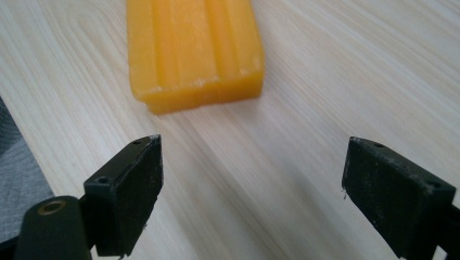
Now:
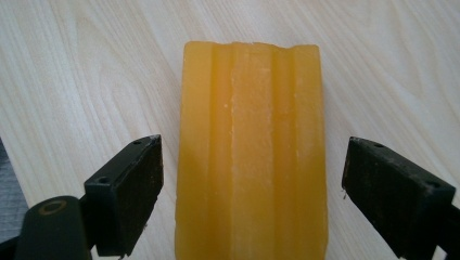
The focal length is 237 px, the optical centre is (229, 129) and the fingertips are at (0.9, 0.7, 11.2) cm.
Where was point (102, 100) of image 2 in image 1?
[71, 29]
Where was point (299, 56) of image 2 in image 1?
out of view
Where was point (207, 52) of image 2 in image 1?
out of view
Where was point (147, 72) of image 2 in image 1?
[105, 1]
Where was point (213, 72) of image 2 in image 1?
out of view
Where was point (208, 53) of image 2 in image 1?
out of view
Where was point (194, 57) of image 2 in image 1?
out of view
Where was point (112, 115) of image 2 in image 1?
[80, 38]
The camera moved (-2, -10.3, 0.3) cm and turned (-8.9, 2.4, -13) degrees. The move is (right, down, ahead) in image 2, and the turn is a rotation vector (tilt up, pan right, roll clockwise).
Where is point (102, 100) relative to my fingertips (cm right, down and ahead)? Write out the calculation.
In image 1: (71, 29)
Lens distortion: small
Corrected for the turn = (71, 29) rotated by (8.9, -2.4, 13) degrees = (75, -61)
Shift in y = -61 - 100 = -161 px
Pixels from centre = -61 - 129 = -190 px
Depth = (focal length × move down - pixels from centre × move ahead) / shift = (237 × (-10.3) - (-190) × 0.3) / (-161) = (-2441.1 - (-57)) / (-161) = -2384.1 / (-161) = 14.8 cm
Right of the camera = (x - centre x) × depth / focal length = (102 - 229) × 14.8 / 237 = -7.9 cm
Down from the camera = (y - centre y) × depth / focal length = (100 - 129) × 14.8 / 237 = -1.8 cm
From the fingertips = (right, down, depth) - fingertips = (-7.9, -1.8, 14.8) - (0.9, 0.7, 11.2) = (-8.8, -2.5, 3.6) cm
Would the fingertips close on that exact spot? no
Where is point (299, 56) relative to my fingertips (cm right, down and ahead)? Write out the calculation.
In image 1: out of view, so can't triangulate
Estimated depth ≈ 12.1 cm
Right of the camera = (x - centre x) × depth / focal length = (299 - 229) × 12.1 / 237 = 3.6 cm
Down from the camera = (y - centre y) × depth / focal length = (56 - 129) × 12.1 / 237 = -3.7 cm
From the fingertips = (right, down, depth) - fingertips = (3.6, -3.7, 12.1) - (0.9, 0.7, 11.2) = (2.7, -4.4, 0.9) cm
Would the fingertips close on that exact spot? no
